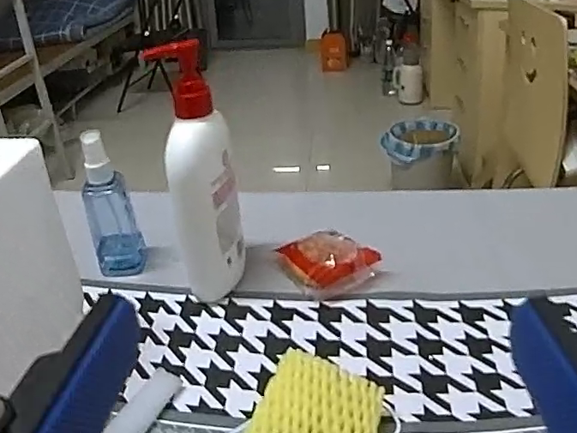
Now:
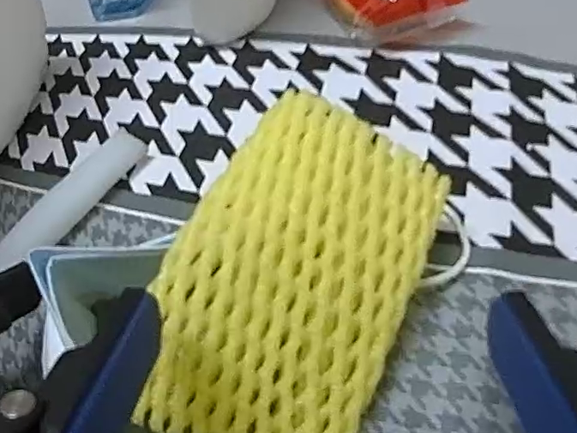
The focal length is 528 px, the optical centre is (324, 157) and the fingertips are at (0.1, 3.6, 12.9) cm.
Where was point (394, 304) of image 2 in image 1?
out of view
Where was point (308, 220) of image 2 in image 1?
[312, 420]
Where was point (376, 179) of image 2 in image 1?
[344, 394]
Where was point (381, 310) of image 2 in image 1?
out of view
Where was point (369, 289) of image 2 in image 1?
out of view
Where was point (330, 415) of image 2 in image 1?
out of view
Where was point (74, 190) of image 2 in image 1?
[137, 413]
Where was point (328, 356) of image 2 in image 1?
out of view
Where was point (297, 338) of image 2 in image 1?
out of view
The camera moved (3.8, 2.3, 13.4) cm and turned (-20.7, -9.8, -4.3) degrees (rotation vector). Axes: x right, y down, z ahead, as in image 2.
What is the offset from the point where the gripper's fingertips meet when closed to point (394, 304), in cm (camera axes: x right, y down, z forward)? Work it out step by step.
Same point in image 1: out of view, so can't triangulate
Depth by eye ≈ 15.2 cm
Right of the camera ≈ 2.1 cm
Down from the camera ≈ 4.4 cm
Offset = (right, down, depth) - fingertips = (2.1, 4.4, 15.2) - (0.1, 3.6, 12.9) = (2.0, 0.8, 2.3) cm
Between the fingers? no
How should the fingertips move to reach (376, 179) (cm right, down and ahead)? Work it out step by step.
Same point in image 1: (344, 394)
Lens distortion: significant, but it mostly cancels in the depth
Corrected for the turn = (344, 394) rotated by (20.7, 9.8, 4.3) degrees = (421, 195)
Disparity in x = 421 - 376 = 45 px
Pixels from centre = 421 - 324 = 97 px
Depth = (focal length × move right - pixels from centre × move ahead) / disparity = (528 × 3.8 - 97 × 13.4) / 45 = (2006.4 - 1299.8) / 45 = 706.6 / 45 = 15.7 cm
Right of the camera = (x - centre x) × depth / focal length = (376 - 324) × 15.7 / 528 = 1.5 cm
Down from the camera = (y - centre y) × depth / focal length = (179 - 157) × 15.7 / 528 = 0.7 cm
Offset = (right, down, depth) - fingertips = (1.5, 0.7, 15.7) - (0.1, 3.6, 12.9) = (1.4, -2.9, 2.8) cm
Between the fingers? no
